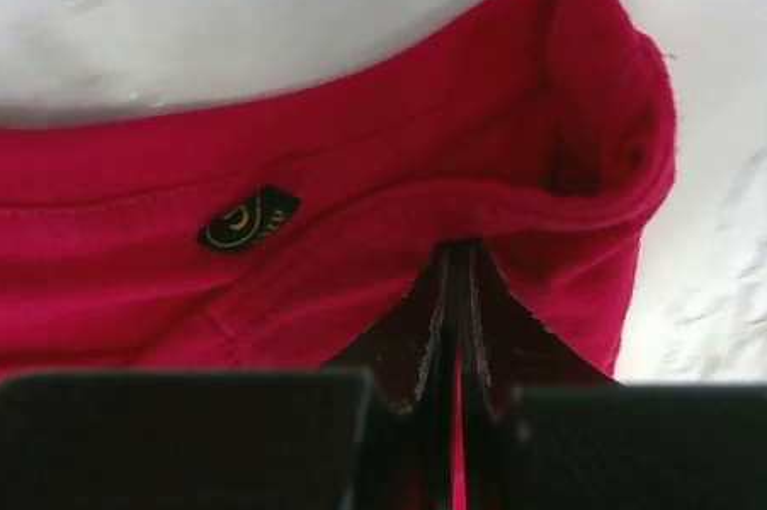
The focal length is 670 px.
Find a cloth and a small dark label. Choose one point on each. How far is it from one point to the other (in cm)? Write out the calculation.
Cloth: pixel (517, 131), depth: about 13.9 cm
Small dark label: pixel (269, 208), depth: about 12.8 cm
Difference in the image plane: about 5.1 cm
Depth difference = 13.9 - 12.8 = 1.1 cm
Total distance = sqrt(difference in the image plane^2 + depth difference^2) = sqrt(5.1^2 + 1.1^2) = 5.2 cm
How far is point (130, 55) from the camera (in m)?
0.111
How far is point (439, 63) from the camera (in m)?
0.128
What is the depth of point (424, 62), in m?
0.127
